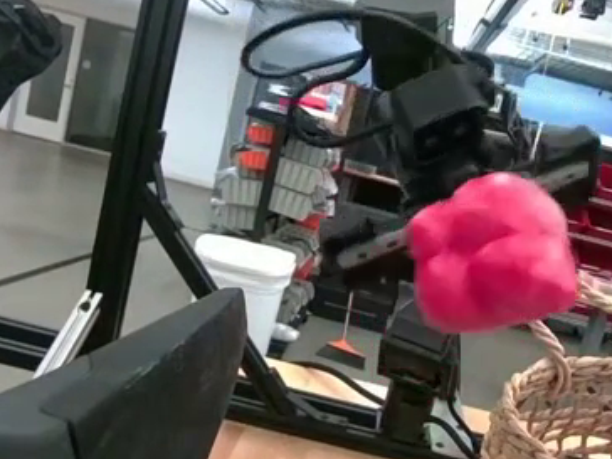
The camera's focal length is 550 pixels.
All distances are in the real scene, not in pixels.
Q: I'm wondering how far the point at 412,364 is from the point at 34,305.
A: Approximately 2702 mm.
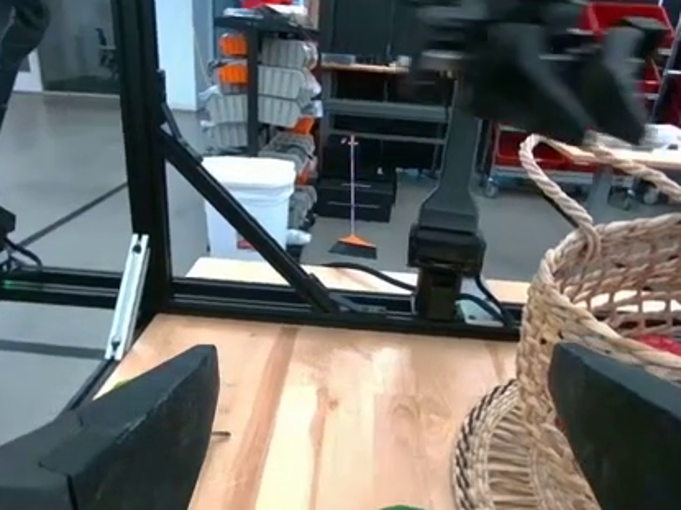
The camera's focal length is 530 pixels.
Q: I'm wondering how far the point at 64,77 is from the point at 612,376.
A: Approximately 6131 mm.
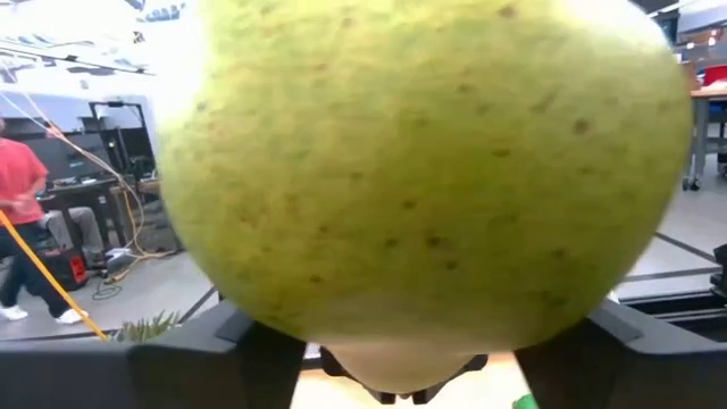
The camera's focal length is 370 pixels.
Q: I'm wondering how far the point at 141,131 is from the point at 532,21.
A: Approximately 5258 mm.
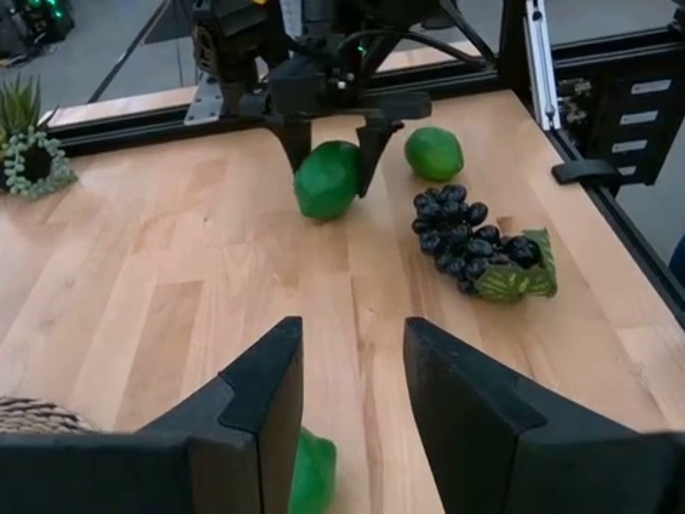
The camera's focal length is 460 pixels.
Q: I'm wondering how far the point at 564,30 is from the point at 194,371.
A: Approximately 3311 mm.
